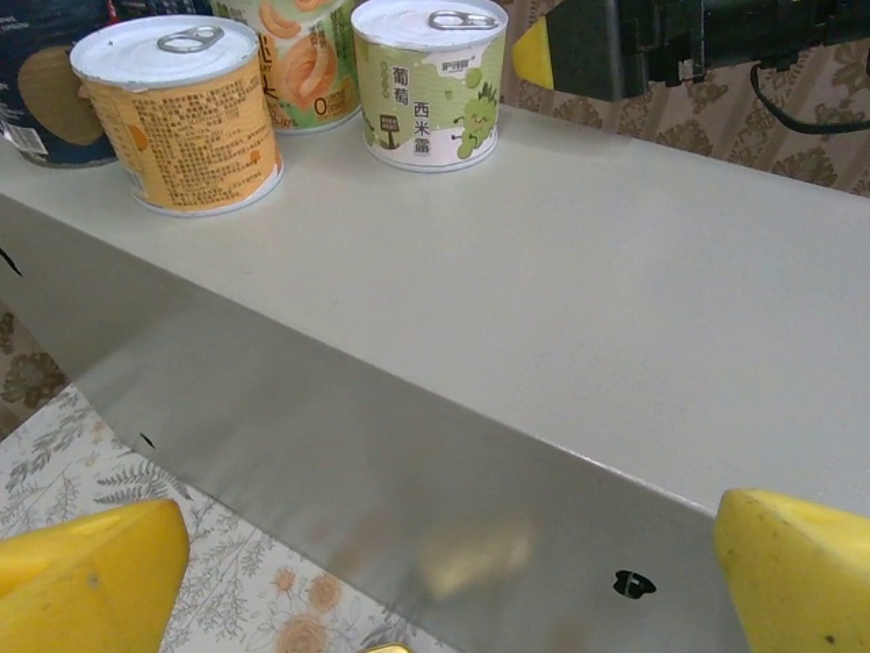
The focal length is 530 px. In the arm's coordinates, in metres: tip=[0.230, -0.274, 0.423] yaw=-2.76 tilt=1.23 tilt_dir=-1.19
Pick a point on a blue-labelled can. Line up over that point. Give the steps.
Blue-labelled can: at (49, 121)
Where the gripper would land: (448, 619)
Error right in the picture ~ -0.186 m
Error up in the picture ~ 0.205 m
Picture right, in the arm's axes = (cos(yaw), sin(yaw)) = (cos(-2.76), sin(-2.76)) = (-0.928, -0.372)
Picture up, in the arm's axes = (-sin(yaw), cos(yaw)) = (0.372, -0.928)
Move = error right * picture right + error up * picture up = -0.186 * (-0.928, -0.372) + 0.205 * (0.372, -0.928) = (0.249, -0.121) m
Target = tip + move = (0.230, -0.274) + (0.249, -0.121) = (0.479, -0.395) m
Distance to move = sqrt(0.249**2 + (-0.121)**2) = 0.277 m
Lined up before the move (within 0.02 m)? 0.277 >= 0.02, so no
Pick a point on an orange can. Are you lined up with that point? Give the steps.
Orange can: at (170, 82)
Where the gripper would land: (448, 619)
Error right in the picture ~ -0.105 m
Error up in the picture ~ 0.169 m
Picture right, in the arm's axes = (cos(yaw), sin(yaw)) = (cos(-2.76), sin(-2.76)) = (-0.928, -0.372)
Picture up, in the arm's axes = (-sin(yaw), cos(yaw)) = (0.372, -0.928)
Move = error right * picture right + error up * picture up = -0.105 * (-0.928, -0.372) + 0.169 * (0.372, -0.928) = (0.160, -0.118) m
Target = tip + move = (0.230, -0.274) + (0.160, -0.118) = (0.390, -0.392) m
Distance to move = sqrt(0.160**2 + (-0.118)**2) = 0.199 m
Lined up (within 0.02 m)? 0.199 >= 0.02, so no
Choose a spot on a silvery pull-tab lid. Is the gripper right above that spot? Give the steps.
Silvery pull-tab lid: at (195, 40)
Where the gripper would land: (448, 619)
Error right in the picture ~ -0.109 m
Error up in the picture ~ 0.214 m
Picture right, in the arm's axes = (cos(yaw), sin(yaw)) = (cos(-2.76), sin(-2.76)) = (-0.928, -0.372)
Picture up, in the arm's axes = (-sin(yaw), cos(yaw)) = (0.372, -0.928)
Move = error right * picture right + error up * picture up = -0.109 * (-0.928, -0.372) + 0.214 * (0.372, -0.928) = (0.181, -0.158) m
Target = tip + move = (0.230, -0.274) + (0.181, -0.158) = (0.411, -0.432) m
Distance to move = sqrt(0.181**2 + (-0.158)**2) = 0.240 m
Lined up (within 0.02 m)? 0.240 >= 0.02, so no
